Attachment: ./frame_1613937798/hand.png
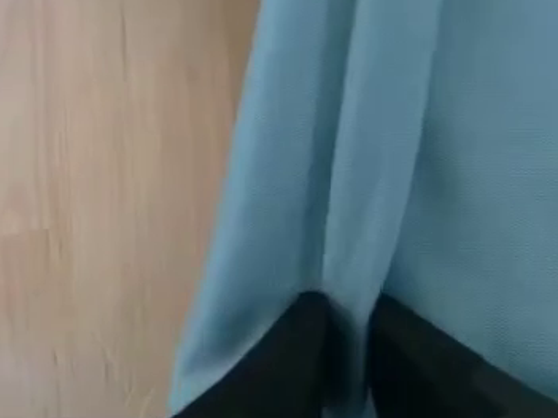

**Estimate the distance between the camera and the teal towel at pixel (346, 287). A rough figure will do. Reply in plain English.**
The teal towel at pixel (346, 287) lies at roughly 10 cm from the camera.

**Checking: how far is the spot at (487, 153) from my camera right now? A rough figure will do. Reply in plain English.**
The range from the camera to the spot at (487, 153) is 10 cm.

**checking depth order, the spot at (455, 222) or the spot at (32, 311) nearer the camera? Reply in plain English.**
The nearer to the camera, of the spot at (455, 222) and the spot at (32, 311), is the spot at (455, 222).

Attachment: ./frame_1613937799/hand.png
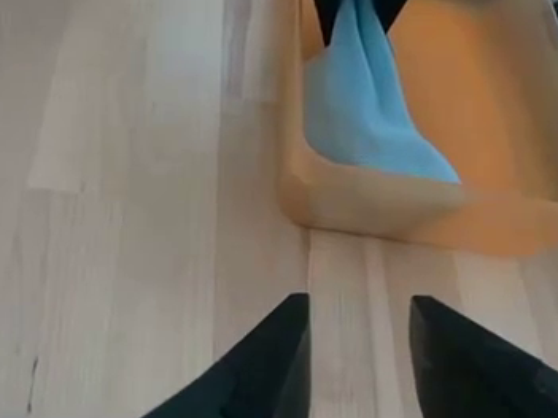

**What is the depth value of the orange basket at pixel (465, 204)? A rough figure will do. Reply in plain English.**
The distance between the lens and the orange basket at pixel (465, 204) is 26 cm.

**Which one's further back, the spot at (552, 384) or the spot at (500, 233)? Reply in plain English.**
Of the spot at (552, 384) and the spot at (500, 233), the one with the larger depth is the spot at (500, 233).

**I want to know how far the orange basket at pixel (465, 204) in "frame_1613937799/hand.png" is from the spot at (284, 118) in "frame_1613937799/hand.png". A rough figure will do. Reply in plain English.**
The estimated distance from the spot at (284, 118) in "frame_1613937799/hand.png" to the orange basket at pixel (465, 204) in "frame_1613937799/hand.png" is 12 cm.

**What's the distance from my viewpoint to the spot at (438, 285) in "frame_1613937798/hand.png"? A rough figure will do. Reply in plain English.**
The scene depth at the spot at (438, 285) in "frame_1613937798/hand.png" is 10 cm.

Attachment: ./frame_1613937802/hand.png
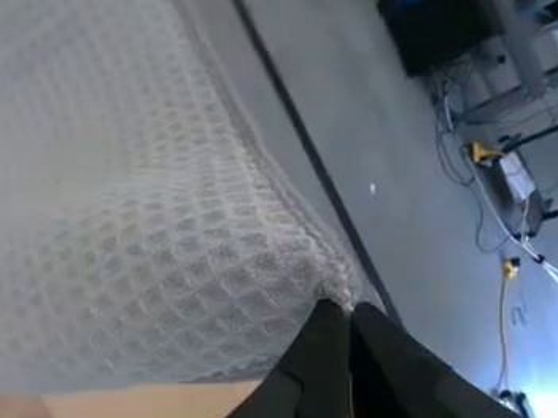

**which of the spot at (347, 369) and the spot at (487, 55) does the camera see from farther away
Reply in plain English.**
In terms of distance to the camera, between the spot at (347, 369) and the spot at (487, 55) the larger belongs to the spot at (487, 55).

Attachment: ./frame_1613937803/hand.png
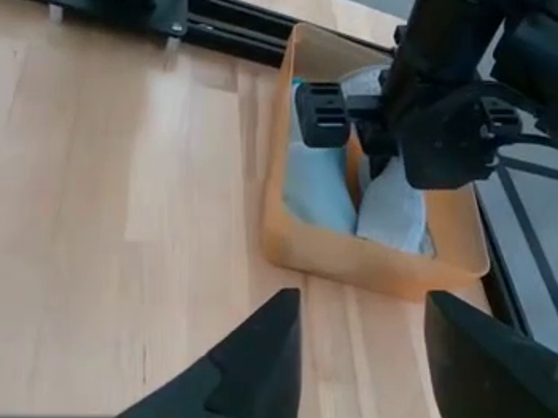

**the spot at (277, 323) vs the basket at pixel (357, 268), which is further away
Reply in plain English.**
Of the two, the spot at (277, 323) and the basket at pixel (357, 268), the farther is the basket at pixel (357, 268).

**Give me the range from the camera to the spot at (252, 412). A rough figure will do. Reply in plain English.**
The spot at (252, 412) lies at roughly 6 cm from the camera.

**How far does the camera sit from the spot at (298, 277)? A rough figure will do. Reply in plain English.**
The camera sees the spot at (298, 277) at a depth of 43 cm.

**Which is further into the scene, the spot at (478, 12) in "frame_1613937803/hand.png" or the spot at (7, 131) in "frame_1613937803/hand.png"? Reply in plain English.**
Between the spot at (478, 12) in "frame_1613937803/hand.png" and the spot at (7, 131) in "frame_1613937803/hand.png", the one lying at greater depth is the spot at (7, 131) in "frame_1613937803/hand.png".

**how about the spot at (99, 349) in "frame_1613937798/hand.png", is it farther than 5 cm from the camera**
Yes

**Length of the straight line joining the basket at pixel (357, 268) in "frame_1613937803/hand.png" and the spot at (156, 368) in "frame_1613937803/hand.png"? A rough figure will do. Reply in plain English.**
distance from the basket at pixel (357, 268) in "frame_1613937803/hand.png" to the spot at (156, 368) in "frame_1613937803/hand.png" is roughly 17 cm

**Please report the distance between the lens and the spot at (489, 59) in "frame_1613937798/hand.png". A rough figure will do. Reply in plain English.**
In camera coordinates, the spot at (489, 59) in "frame_1613937798/hand.png" has a depth of 11 cm.

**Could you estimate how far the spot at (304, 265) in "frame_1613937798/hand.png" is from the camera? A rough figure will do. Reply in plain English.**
Relative to the camera, the spot at (304, 265) in "frame_1613937798/hand.png" sits at a depth of 11 cm.

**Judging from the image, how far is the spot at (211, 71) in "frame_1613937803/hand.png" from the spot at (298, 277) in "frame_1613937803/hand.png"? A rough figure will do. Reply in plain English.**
The distance separating the spot at (211, 71) in "frame_1613937803/hand.png" and the spot at (298, 277) in "frame_1613937803/hand.png" is roughly 25 cm.

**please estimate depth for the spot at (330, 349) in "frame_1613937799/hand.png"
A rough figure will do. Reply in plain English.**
The depth of the spot at (330, 349) in "frame_1613937799/hand.png" is 26 cm.

